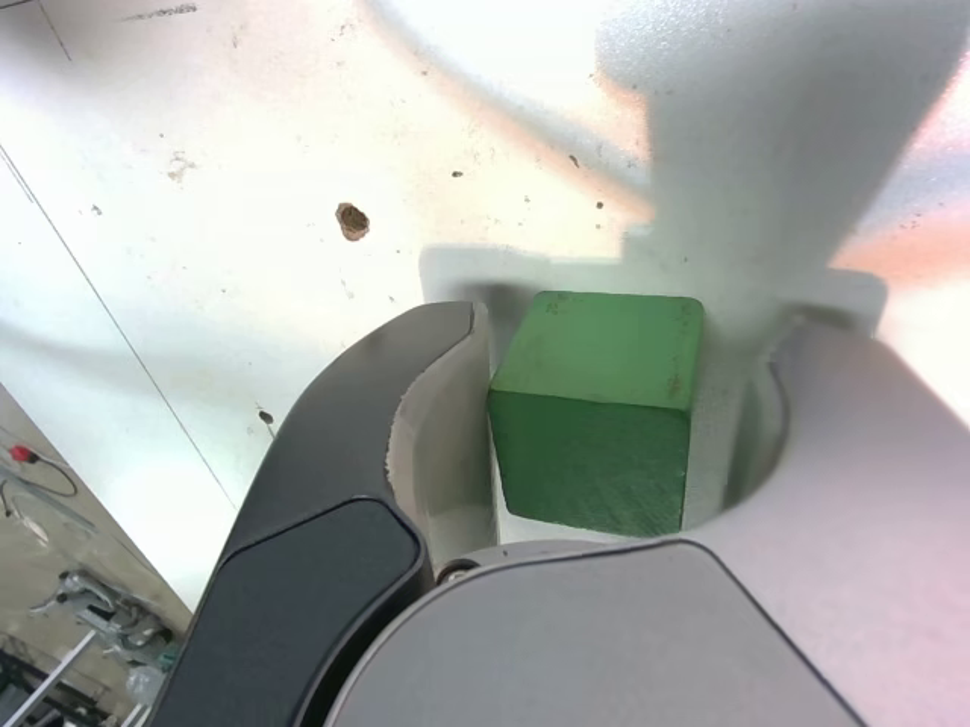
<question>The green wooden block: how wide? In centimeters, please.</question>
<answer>3.9 cm</answer>
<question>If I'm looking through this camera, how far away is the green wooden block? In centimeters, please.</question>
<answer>11.5 cm</answer>
